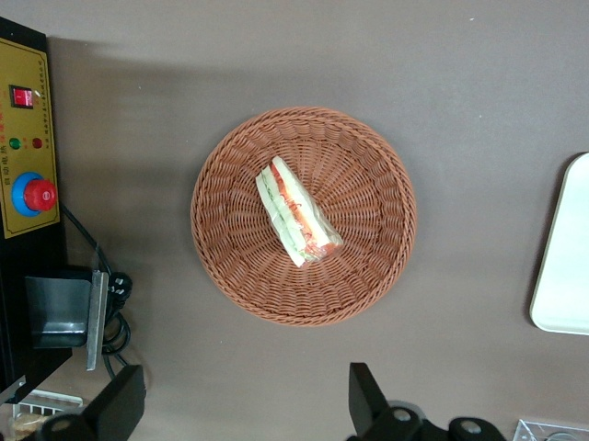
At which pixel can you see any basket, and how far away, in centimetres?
(369, 266), 50.0 centimetres
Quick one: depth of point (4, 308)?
From the lens, point (4, 308) is about 44.2 centimetres away.
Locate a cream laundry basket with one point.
I'd need a view that shows the cream laundry basket, and this one doesn't.
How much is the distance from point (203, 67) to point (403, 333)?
The estimated distance from point (403, 333) to point (203, 67) is 48.5 centimetres.
